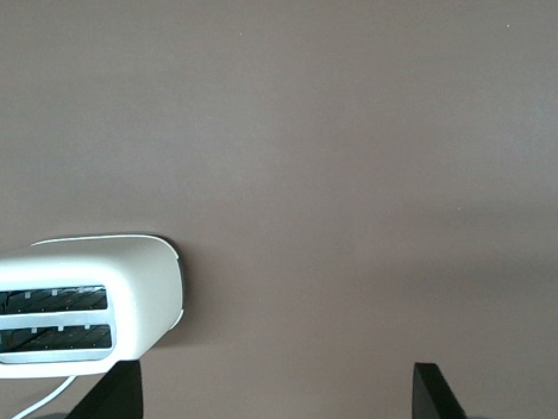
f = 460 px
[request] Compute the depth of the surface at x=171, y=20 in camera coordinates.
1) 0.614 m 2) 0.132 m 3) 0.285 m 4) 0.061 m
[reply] 1)
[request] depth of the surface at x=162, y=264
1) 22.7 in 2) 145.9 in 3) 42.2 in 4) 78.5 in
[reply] 1)
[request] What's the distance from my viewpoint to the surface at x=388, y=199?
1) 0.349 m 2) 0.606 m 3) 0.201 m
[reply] 2)
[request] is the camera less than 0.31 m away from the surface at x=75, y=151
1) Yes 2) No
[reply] 2)
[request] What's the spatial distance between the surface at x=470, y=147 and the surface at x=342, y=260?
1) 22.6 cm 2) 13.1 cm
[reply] 1)
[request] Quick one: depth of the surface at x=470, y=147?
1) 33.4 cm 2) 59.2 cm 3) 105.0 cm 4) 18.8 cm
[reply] 2)
